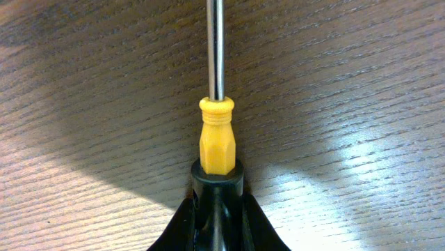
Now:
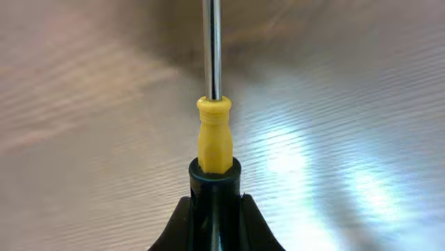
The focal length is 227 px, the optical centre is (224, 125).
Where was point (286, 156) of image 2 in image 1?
[366, 181]
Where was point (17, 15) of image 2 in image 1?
out of view
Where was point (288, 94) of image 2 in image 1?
[410, 34]
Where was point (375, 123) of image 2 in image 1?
out of view
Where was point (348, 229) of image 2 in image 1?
out of view
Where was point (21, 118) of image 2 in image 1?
out of view
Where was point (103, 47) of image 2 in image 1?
out of view
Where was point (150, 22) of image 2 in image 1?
out of view
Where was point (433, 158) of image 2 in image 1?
out of view
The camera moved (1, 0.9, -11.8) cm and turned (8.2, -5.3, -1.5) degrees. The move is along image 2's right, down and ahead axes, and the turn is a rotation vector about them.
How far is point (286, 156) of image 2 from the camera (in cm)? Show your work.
In image 1: (366, 181)
Lens distortion: small
Corrected for the turn = (366, 181) rotated by (-8.2, 5.3, 1.5) degrees = (403, 227)
Shift in x = 403 - 286 = 117 px
Pixels from centre = 403 - 224 = 179 px
Depth = (focal length * move right - pixels from centre * move ahead) / shift = (227 * 1 - 179 * (-11.8)) / 117 = (227 - (-2112.2)) / 117 = 2339.2 / 117 = 20.0 cm
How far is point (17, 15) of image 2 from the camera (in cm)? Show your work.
In image 1: out of view, so can't triangulate
Depth by eye: about 20.3 cm
